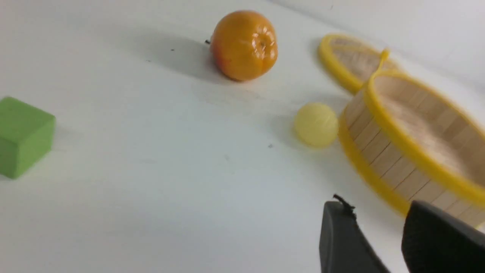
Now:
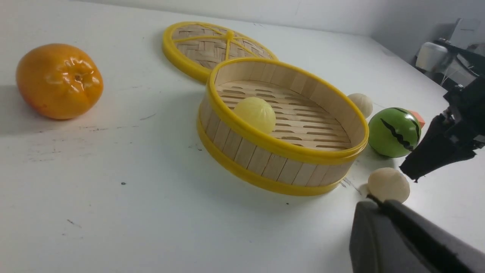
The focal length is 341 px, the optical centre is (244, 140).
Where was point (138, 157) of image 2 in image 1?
[286, 130]
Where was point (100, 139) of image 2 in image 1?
[258, 104]
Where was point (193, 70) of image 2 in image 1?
[343, 76]
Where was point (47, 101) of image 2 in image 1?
[233, 57]
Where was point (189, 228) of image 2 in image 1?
[320, 204]
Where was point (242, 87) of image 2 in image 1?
[390, 103]
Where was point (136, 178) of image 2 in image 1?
[282, 145]
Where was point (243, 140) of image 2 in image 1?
[390, 146]
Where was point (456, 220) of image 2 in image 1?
out of view
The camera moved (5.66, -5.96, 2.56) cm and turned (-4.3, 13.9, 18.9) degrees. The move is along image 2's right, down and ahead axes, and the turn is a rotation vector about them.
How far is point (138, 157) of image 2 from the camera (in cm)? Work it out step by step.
Match in image 1: (286, 130)
Lens distortion: small
Without the rotation = (286, 130) rotated by (4.3, -13.9, -18.9) degrees = (195, 105)
Disparity in x = 195 - 138 = 57 px
Pixels from centre = 195 - 244 = -49 px
Depth = (focal length * move right - pixels from centre * move ahead) / disparity = (341 * 5.66 - (-49) * 2.56) / 57 = (1930.06 - (-125.44)) / 57 = 2055.5 / 57 = 36.1 cm
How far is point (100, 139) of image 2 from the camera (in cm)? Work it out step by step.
Match in image 1: (258, 104)
Lens distortion: small
Without the rotation = (258, 104) rotated by (4.3, -13.9, -18.9) degrees = (158, 88)
Disparity in x = 158 - 100 = 58 px
Pixels from centre = 158 - 244 = -86 px
Depth = (focal length * move right - pixels from centre * move ahead) / disparity = (341 * 5.66 - (-86) * 2.56) / 58 = (1930.06 - (-220.16)) / 58 = 2150.22 / 58 = 37.1 cm
